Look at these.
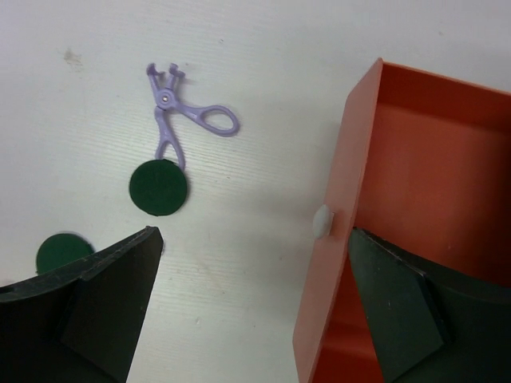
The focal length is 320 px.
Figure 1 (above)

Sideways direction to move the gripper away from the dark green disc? right
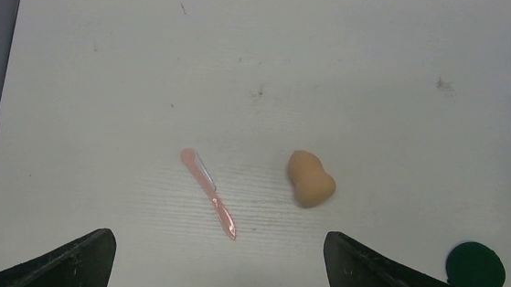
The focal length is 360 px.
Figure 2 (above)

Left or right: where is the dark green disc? right
